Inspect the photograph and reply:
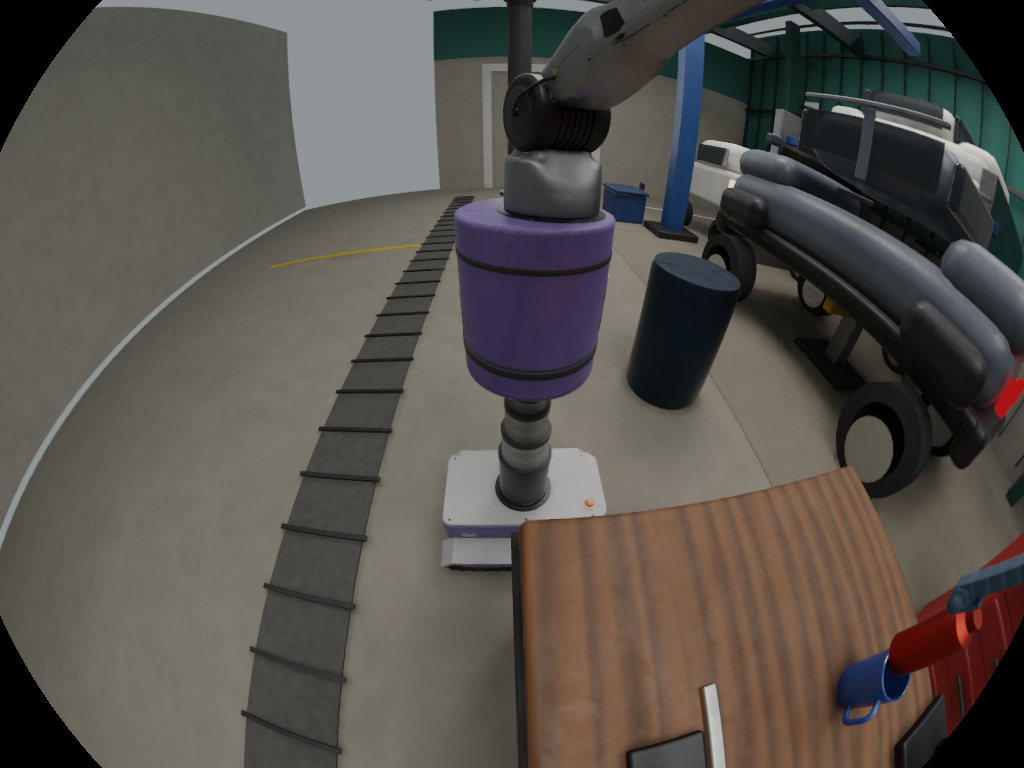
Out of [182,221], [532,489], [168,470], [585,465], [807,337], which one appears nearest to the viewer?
[532,489]

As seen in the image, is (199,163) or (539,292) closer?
(539,292)

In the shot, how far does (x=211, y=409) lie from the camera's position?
1.714m

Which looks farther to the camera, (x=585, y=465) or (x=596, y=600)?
(x=585, y=465)

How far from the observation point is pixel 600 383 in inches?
75.85

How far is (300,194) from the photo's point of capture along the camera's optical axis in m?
7.478

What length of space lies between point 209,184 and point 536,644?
8354mm

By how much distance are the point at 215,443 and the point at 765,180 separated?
15.137 feet

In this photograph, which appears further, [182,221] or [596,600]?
[182,221]

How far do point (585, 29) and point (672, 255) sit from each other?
5.043ft

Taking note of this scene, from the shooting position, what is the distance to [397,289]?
286.1cm

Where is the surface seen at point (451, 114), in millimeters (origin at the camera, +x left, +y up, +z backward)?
(1399, 6233, -6016)

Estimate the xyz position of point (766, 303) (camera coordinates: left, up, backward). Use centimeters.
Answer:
(-279.7, 88.5, -291.8)

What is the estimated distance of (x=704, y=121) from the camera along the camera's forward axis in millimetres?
5815

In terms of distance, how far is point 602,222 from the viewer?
1.636 feet

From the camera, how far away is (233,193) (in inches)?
188.86

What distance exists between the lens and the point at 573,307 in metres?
0.544

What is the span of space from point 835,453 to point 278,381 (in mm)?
3719

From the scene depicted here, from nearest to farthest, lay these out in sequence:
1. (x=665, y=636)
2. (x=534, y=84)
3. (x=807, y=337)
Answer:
(x=665, y=636), (x=534, y=84), (x=807, y=337)

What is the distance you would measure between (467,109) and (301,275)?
19.138 ft

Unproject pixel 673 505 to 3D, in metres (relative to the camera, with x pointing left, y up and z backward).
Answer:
(-0.715, -0.538, -1.318)

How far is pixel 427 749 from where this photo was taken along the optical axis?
1.973 feet

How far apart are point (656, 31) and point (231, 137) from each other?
893.5cm
